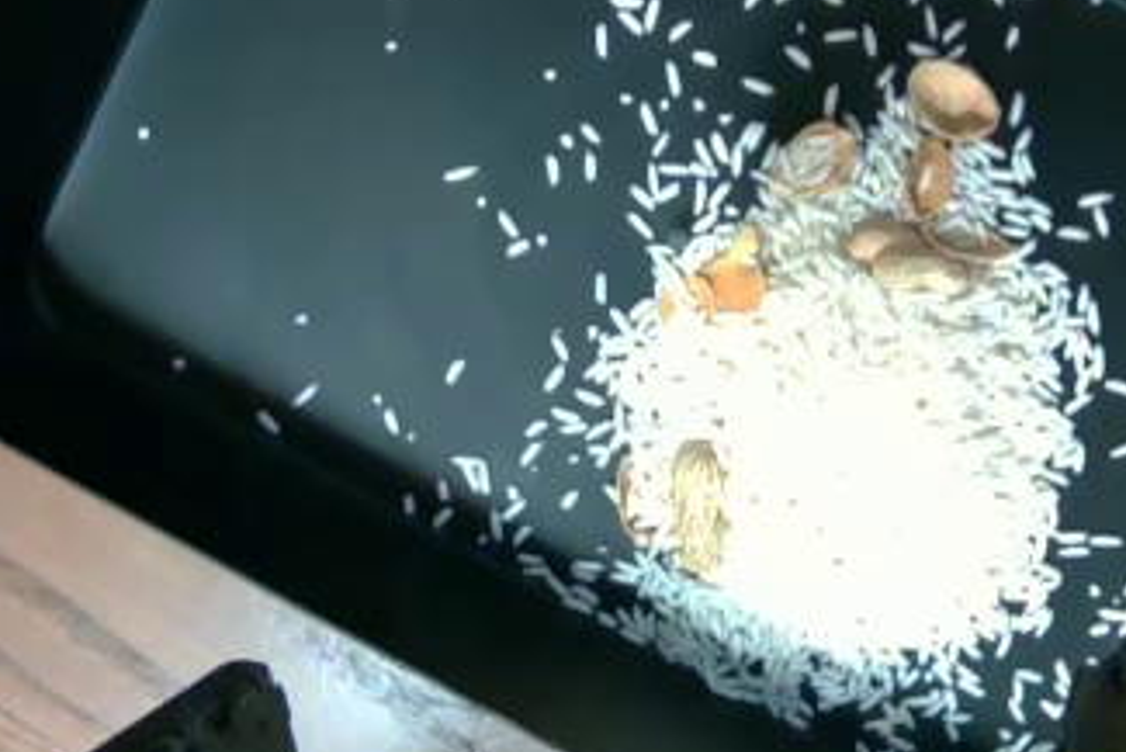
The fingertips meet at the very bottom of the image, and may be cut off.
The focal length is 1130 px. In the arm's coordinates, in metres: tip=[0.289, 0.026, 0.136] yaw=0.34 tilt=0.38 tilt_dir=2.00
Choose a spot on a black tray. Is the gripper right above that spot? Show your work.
Black tray: at (164, 233)
Spot straight below the gripper: (689, 430)
Gap right in the image: about -0.115 m
Gap up in the image: about 0.041 m
Image right, in the arm's axes = (cos(yaw), sin(yaw)) = (cos(0.34), sin(0.34)) = (0.943, 0.333)
Image up, in the arm's axes = (-sin(yaw), cos(yaw)) = (-0.333, 0.943)
Move = gap right * image right + gap up * image up = -0.115 * (0.943, 0.333) + 0.041 * (-0.333, 0.943) = (-0.122, 0.000) m
Goal = tip + move = (0.289, 0.026) + (-0.122, 0.000) = (0.167, 0.026) m
Distance to move = sqrt((-0.122)^2 + 0.000^2) = 0.122 m
Lined up (within 0.02 m)? 0.122 >= 0.02, so no
